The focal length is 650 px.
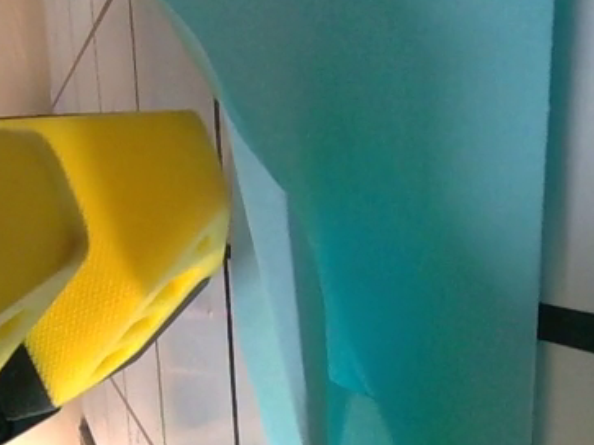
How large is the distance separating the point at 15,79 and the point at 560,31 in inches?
27.06

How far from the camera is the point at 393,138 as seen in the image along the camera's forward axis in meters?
0.084

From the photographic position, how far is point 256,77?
104 millimetres

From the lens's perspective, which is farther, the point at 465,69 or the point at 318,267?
the point at 318,267

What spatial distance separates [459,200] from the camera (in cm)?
7.6

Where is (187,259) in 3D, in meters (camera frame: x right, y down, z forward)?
(-0.018, 0.006, 0.104)

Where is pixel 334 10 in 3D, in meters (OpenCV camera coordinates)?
(0.005, -0.028, 0.090)

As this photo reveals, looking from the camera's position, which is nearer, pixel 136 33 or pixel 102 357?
pixel 102 357

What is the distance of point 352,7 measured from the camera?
8.7 centimetres

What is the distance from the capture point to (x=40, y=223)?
66 millimetres

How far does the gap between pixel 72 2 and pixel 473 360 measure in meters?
0.401

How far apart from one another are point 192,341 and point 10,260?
0.482 feet

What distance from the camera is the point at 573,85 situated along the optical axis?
63 millimetres

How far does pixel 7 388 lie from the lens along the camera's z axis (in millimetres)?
126

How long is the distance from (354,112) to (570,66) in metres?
0.032

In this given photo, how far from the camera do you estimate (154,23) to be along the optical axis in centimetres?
22.0

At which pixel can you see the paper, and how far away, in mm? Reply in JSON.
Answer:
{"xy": [427, 184], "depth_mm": 79}

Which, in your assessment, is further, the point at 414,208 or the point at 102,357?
the point at 102,357
